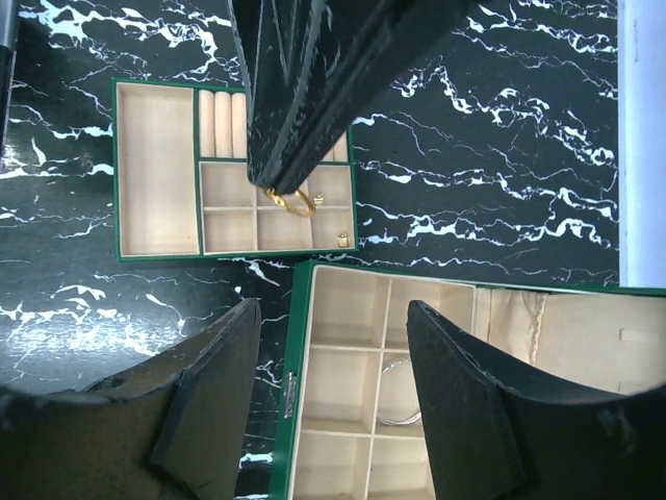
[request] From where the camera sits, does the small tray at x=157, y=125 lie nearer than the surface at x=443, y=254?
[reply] yes
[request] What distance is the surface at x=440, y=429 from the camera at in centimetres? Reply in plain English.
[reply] About 10.1cm.
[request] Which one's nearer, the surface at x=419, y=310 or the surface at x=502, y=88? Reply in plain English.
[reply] The surface at x=419, y=310 is nearer the lens.
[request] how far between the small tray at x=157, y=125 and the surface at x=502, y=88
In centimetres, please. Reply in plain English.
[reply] About 40.2cm, straight-line.
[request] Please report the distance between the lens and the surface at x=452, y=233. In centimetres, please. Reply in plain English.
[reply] 46.5cm from the camera.
